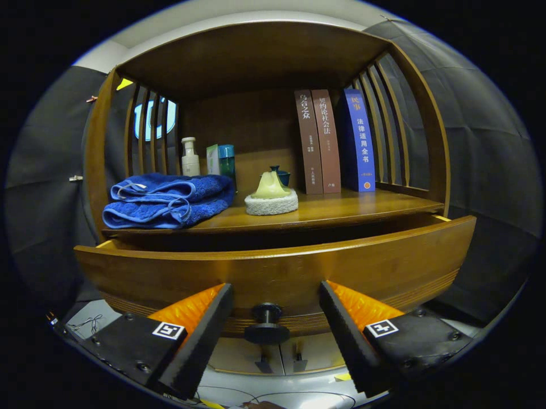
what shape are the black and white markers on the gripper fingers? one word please square
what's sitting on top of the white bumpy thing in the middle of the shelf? a pale green, pear-shaped object
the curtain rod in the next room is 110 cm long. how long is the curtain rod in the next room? the curtain rod is 110 cm long.
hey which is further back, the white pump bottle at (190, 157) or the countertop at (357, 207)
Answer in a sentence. Out of the white pump bottle at (190, 157) and the countertop at (357, 207), the one further from the camera is the white pump bottle.
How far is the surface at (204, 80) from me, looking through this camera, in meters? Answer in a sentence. The estimated depth of the surface at (204, 80) from the camera is 0.357 meters.
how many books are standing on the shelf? there are three books on the shelf.
